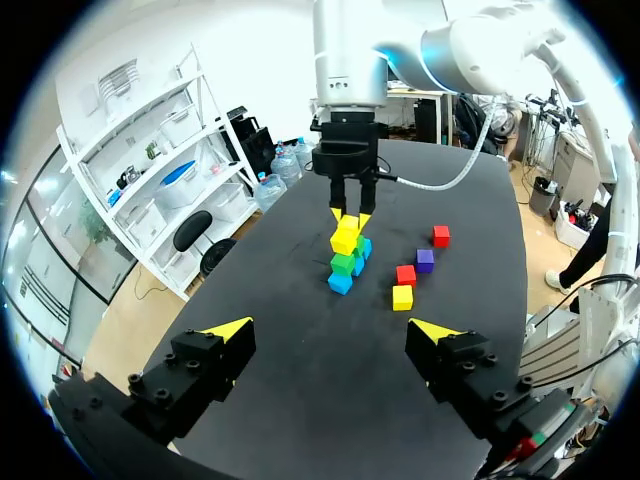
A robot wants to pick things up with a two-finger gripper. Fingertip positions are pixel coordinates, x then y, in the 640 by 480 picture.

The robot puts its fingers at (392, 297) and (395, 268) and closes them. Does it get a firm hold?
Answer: No

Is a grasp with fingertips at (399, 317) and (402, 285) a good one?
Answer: Yes

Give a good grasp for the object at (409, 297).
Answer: [[386, 301], [417, 299]]

